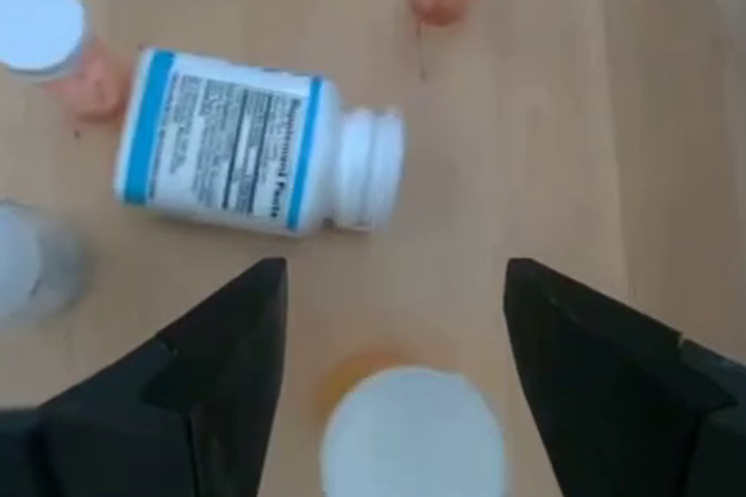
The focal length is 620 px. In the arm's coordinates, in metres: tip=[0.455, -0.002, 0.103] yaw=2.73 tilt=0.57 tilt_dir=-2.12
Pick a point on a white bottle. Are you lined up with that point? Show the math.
White bottle: at (249, 156)
Where the gripper would land: (338, 313)
Error right in the image ≈ -0.030 m
Error up in the image ≈ 0.044 m
Image right, in the arm's axes = (cos(yaw), sin(yaw)) = (cos(2.73), sin(2.73)) = (-0.916, 0.400)
Image up, in the arm's axes = (-sin(yaw), cos(yaw)) = (-0.400, -0.916)
Move = error right * image right + error up * image up = -0.030 * (-0.916, 0.400) + 0.044 * (-0.400, -0.916) = (0.010, -0.052) m
Target = tip + move = (0.455, -0.002) + (0.010, -0.052) = (0.465, -0.054) m
Distance to move = sqrt(0.010^2 + (-0.052)^2) = 0.053 m
Lined up (within 0.02 m)? 0.053 >= 0.02, so no
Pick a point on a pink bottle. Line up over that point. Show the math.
Pink bottle: at (33, 27)
Where the gripper would land: (338, 313)
Error right in the image ≈ -0.085 m
Error up in the image ≈ 0.069 m
Image right, in the arm's axes = (cos(yaw), sin(yaw)) = (cos(2.73), sin(2.73)) = (-0.916, 0.400)
Image up, in the arm's axes = (-sin(yaw), cos(yaw)) = (-0.400, -0.916)
Move = error right * image right + error up * image up = -0.085 * (-0.916, 0.400) + 0.069 * (-0.400, -0.916) = (0.050, -0.097) m
Target = tip + move = (0.455, -0.002) + (0.050, -0.097) = (0.505, -0.099) m
Distance to move = sqrt(0.050^2 + (-0.097)^2) = 0.109 m
Already lined up (within 0.02 m)? 0.109 >= 0.02, so no
